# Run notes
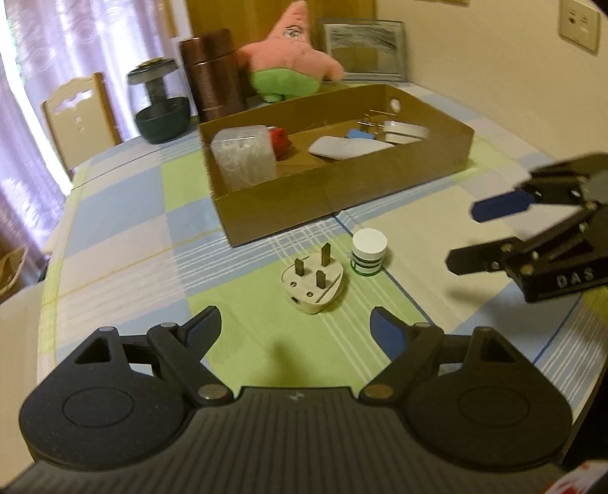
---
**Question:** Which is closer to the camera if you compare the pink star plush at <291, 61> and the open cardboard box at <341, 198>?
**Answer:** The closer one is the open cardboard box.

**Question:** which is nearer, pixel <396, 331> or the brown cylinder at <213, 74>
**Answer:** Going with pixel <396, 331>.

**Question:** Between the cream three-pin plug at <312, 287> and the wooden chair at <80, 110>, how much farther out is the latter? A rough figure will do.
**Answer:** Looks like 59 cm.

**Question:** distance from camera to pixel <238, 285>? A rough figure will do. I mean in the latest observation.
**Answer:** Roughly 25 cm.

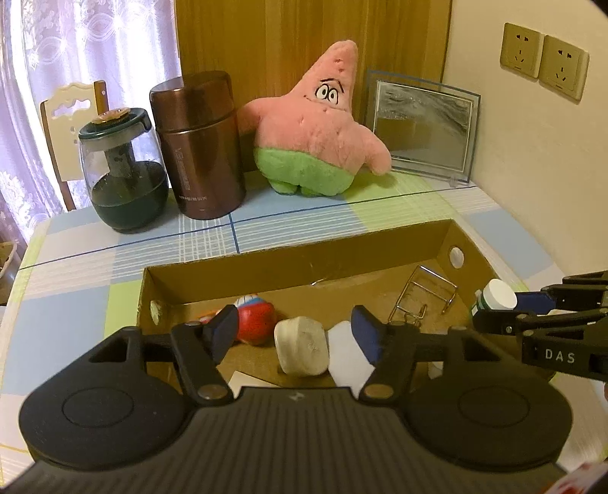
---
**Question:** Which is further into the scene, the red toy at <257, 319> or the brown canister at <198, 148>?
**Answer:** It would be the brown canister.

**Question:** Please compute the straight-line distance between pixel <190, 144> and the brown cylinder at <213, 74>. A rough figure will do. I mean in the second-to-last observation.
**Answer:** I'd say 14 cm.

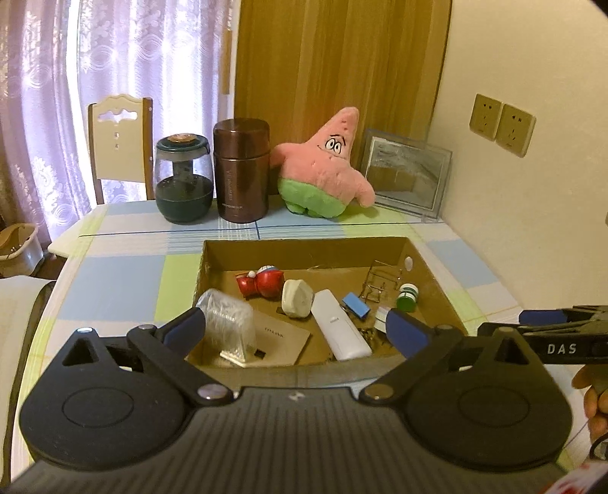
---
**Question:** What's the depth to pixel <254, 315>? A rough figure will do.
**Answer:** 37 cm, roughly.

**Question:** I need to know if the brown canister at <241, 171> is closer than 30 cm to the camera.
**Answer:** nope

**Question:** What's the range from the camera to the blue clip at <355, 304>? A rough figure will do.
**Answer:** Roughly 38 cm.

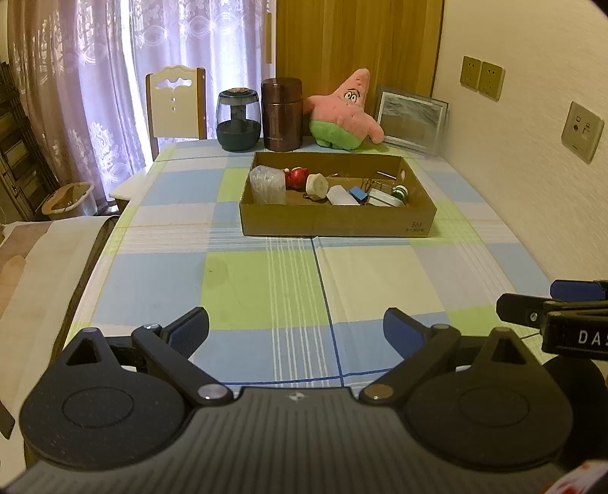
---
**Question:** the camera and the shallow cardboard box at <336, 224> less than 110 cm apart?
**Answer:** yep

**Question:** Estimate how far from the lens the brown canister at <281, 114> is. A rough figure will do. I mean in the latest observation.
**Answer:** Estimated at 68 cm.

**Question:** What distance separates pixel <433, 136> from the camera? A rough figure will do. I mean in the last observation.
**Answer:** That's 72 cm.

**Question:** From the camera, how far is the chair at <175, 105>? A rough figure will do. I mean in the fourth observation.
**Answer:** Its depth is about 121 cm.

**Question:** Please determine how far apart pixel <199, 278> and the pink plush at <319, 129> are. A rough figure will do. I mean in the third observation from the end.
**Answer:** About 23 cm, straight-line.

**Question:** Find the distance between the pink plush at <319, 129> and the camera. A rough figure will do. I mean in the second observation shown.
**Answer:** That's 34 cm.

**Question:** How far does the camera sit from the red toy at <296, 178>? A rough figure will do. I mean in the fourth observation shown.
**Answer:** 56 cm from the camera.

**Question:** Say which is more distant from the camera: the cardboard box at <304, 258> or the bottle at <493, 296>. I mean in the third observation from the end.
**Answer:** The cardboard box lies farther out.

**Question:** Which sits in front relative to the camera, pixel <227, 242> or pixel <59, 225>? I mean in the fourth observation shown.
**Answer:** The nearer one is pixel <227, 242>.

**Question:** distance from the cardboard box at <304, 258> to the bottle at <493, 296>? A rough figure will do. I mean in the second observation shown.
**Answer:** Around 18 cm.

